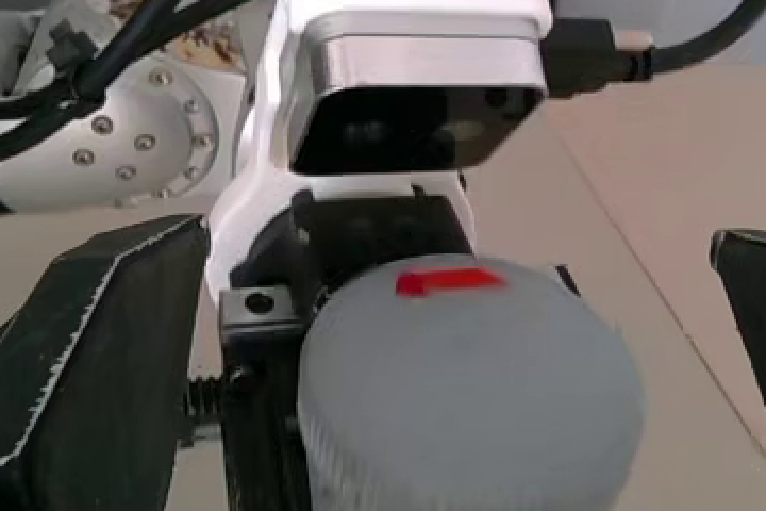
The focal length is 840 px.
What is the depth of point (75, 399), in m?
0.065
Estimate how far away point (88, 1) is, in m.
0.230
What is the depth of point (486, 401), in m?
0.106
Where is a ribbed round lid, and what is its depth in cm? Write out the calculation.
Pixel: (469, 403)
Edge pixels: (304, 349), (633, 459)
Size in pixels = √((633 - 304)² + (459 - 349)²) = 347 px
Physical size ≈ 4.5 cm
Depth = focal length × physical size / size in pixels = 840 × 4.5 / 347 = 10.9 cm
